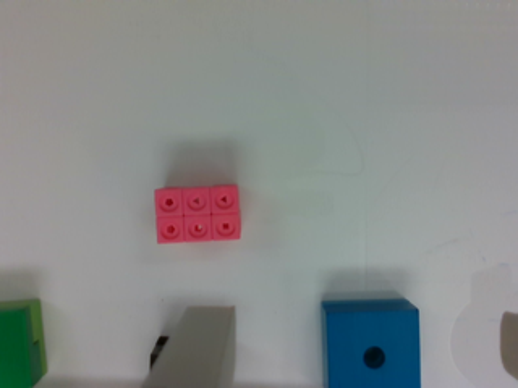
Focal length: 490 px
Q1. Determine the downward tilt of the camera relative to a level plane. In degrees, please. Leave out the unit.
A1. 87

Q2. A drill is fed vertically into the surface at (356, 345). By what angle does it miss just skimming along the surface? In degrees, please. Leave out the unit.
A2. 89

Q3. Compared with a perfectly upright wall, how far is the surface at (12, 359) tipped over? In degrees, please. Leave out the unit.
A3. 87

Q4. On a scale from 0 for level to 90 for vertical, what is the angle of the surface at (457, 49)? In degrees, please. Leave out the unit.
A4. 0

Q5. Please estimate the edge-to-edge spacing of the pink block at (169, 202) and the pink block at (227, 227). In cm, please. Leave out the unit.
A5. 2

